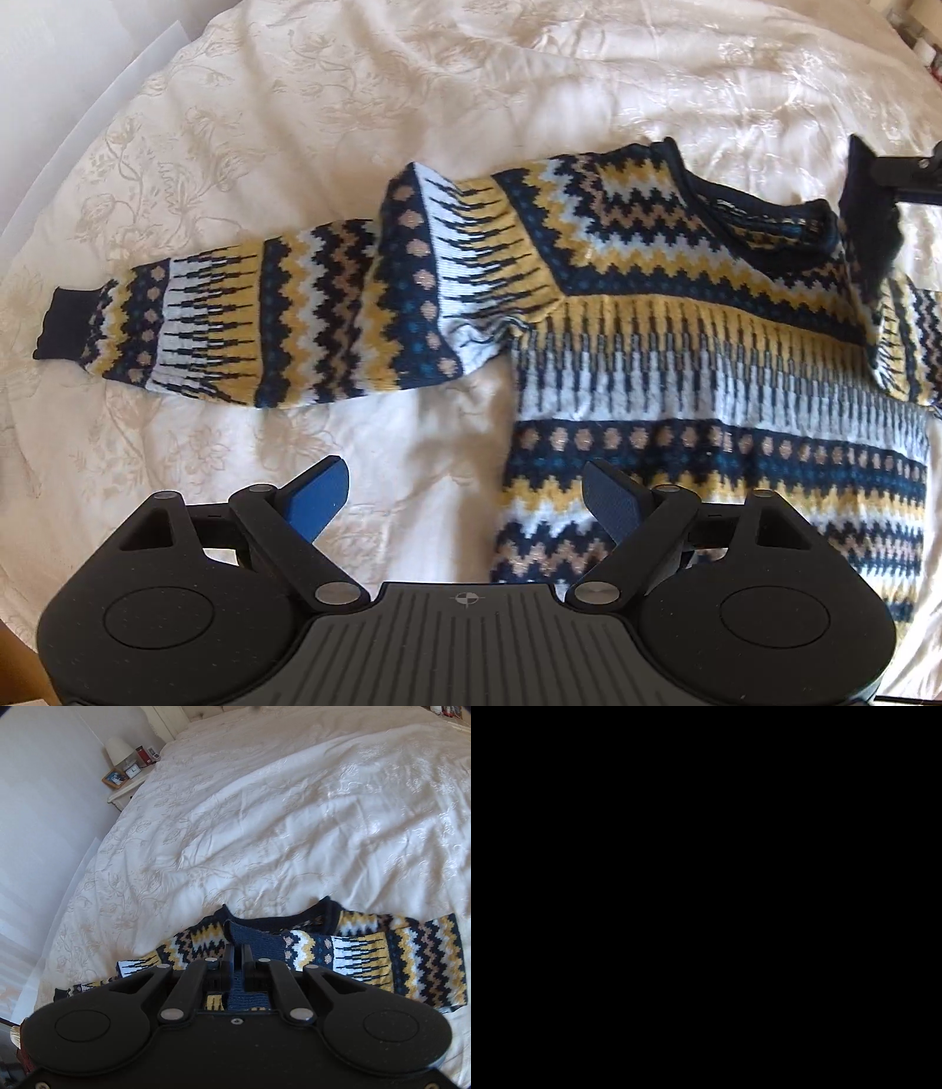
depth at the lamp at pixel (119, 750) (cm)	119.7
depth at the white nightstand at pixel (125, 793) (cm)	137.5
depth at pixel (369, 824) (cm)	33.1
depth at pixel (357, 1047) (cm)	3.9
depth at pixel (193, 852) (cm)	46.1
